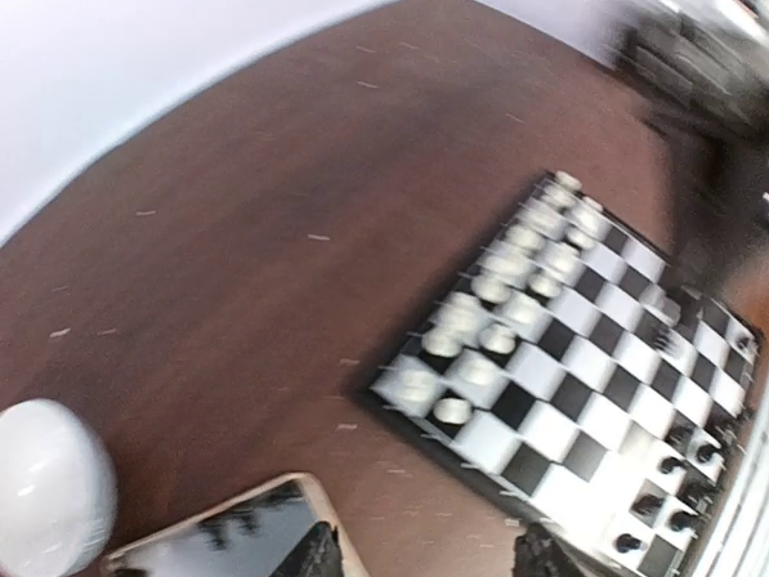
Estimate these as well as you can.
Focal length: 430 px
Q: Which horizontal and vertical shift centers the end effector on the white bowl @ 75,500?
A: Needs 256 mm to the left and 128 mm down to point at the white bowl.
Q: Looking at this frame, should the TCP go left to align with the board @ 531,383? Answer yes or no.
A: No
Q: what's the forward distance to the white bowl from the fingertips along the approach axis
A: About 87 mm along the axis.
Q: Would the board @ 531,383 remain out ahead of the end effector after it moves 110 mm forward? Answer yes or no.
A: Yes
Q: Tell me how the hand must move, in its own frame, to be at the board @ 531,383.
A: Measured from the fingertips in the gripper's frame, the board @ 531,383 lies 73 mm to the right, 77 mm down and 191 mm forward.
